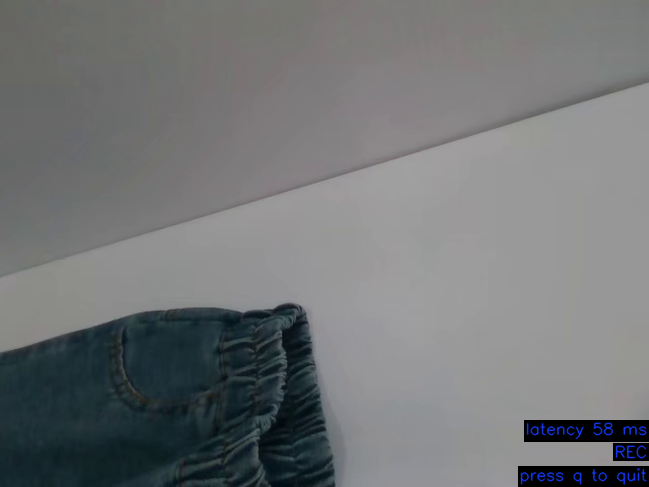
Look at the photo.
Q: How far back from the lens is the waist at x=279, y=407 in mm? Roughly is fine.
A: 323
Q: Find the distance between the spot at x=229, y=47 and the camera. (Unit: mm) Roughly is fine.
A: 363
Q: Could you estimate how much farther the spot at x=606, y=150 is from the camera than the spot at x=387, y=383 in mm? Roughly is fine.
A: 58
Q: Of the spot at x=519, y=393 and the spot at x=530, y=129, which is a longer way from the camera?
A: spot at x=530, y=129
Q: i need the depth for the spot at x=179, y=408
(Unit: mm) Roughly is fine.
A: 364
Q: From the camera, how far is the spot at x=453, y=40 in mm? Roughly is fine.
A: 379
